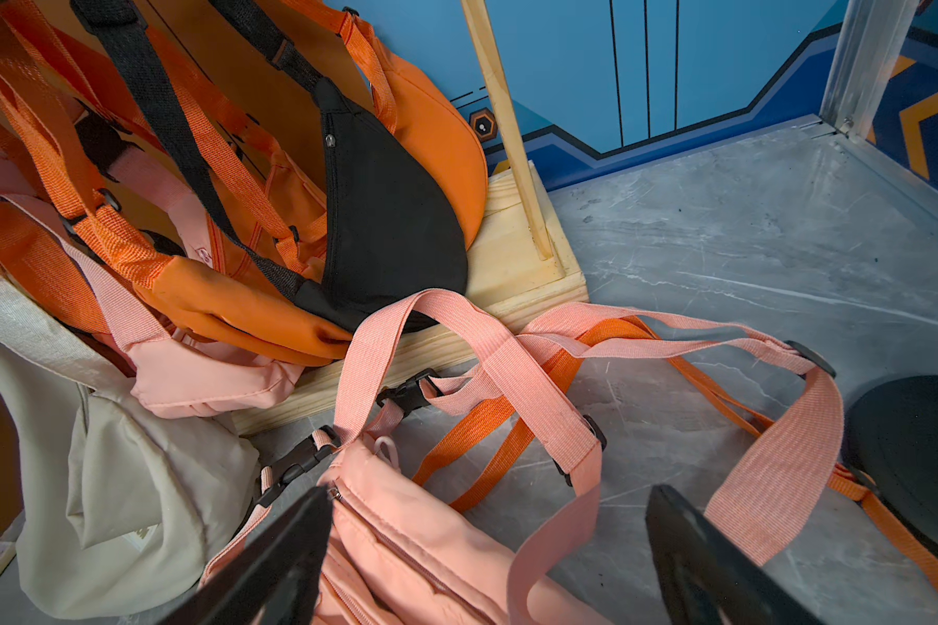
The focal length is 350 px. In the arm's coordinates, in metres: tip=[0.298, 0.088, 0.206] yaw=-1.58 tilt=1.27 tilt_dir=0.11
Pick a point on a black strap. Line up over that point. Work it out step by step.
Black strap: at (112, 20)
Going straight down, the gripper lands at: (596, 605)
Error right in the picture ~ -0.202 m
Error up in the picture ~ 0.239 m
Picture right, in the arm's axes = (cos(yaw), sin(yaw)) = (cos(-1.58), sin(-1.58)) = (-0.009, -1.000)
Picture up, in the arm's axes = (-sin(yaw), cos(yaw)) = (1.000, -0.009)
Move = error right * picture right + error up * picture up = -0.202 * (-0.009, -1.000) + 0.239 * (1.000, -0.009) = (0.241, 0.200) m
Target = tip + move = (0.298, 0.088) + (0.241, 0.200) = (0.539, 0.288) m
Length of the move = sqrt(0.241**2 + 0.200**2) = 0.313 m
Lined up to begin with (within 0.02 m)? 0.313 >= 0.02, so no
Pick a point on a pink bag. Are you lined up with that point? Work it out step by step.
Pink bag: at (408, 554)
Going straight down, the gripper lands at: (596, 605)
Error right in the picture ~ -0.100 m
Error up in the picture ~ 0.018 m
Picture right, in the arm's axes = (cos(yaw), sin(yaw)) = (cos(-1.58), sin(-1.58)) = (-0.009, -1.000)
Picture up, in the arm's axes = (-sin(yaw), cos(yaw)) = (1.000, -0.009)
Move = error right * picture right + error up * picture up = -0.100 * (-0.009, -1.000) + 0.018 * (1.000, -0.009) = (0.019, 0.100) m
Target = tip + move = (0.298, 0.088) + (0.019, 0.100) = (0.317, 0.188) m
Length of the move = sqrt(0.019**2 + 0.100**2) = 0.102 m
Lined up (within 0.02 m)? 0.102 >= 0.02, so no
